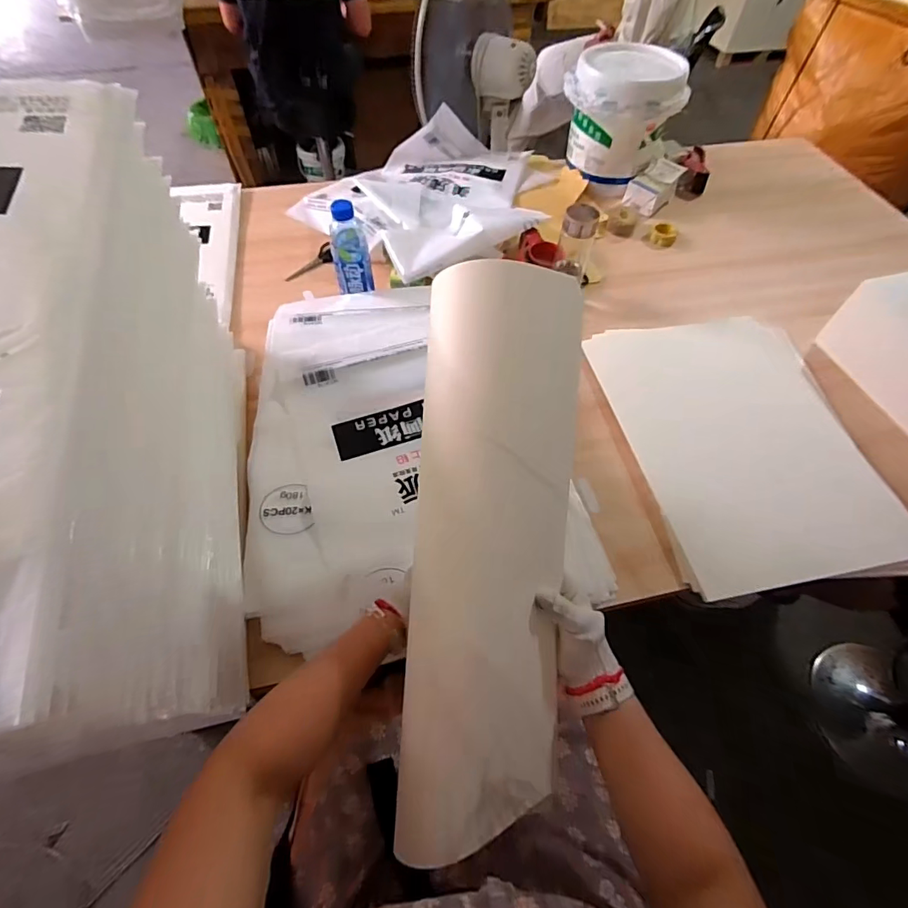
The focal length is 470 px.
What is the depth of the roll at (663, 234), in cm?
110.3
